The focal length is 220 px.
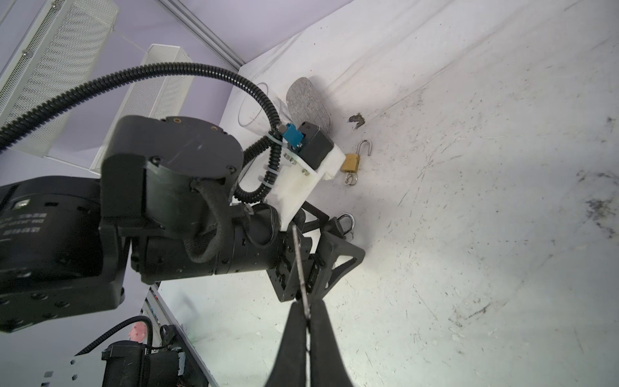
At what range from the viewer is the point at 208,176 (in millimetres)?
118

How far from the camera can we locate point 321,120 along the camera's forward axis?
34.6cm

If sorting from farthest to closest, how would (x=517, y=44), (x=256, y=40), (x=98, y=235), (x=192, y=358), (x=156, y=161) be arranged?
(x=256, y=40) → (x=192, y=358) → (x=517, y=44) → (x=98, y=235) → (x=156, y=161)

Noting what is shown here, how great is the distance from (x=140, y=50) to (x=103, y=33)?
13.4cm

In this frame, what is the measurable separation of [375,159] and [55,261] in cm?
30.3

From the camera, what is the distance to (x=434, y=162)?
248 millimetres

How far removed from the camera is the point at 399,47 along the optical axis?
0.332m

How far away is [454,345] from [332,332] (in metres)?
0.184

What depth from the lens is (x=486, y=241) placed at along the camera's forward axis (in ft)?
0.646

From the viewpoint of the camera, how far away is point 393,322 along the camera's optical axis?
22.3 centimetres

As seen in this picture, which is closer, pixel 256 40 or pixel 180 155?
pixel 180 155

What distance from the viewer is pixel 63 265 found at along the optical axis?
0.124 m

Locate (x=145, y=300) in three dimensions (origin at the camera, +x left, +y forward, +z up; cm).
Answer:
(47.3, 64.0, -31.3)

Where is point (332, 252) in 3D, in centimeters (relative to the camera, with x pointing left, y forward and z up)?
(-2.4, 19.2, -5.4)

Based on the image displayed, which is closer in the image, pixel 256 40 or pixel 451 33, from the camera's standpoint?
pixel 451 33

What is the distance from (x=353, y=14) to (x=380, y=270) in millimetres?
452

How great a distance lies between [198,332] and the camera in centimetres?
42.8

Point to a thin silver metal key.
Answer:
(299, 261)
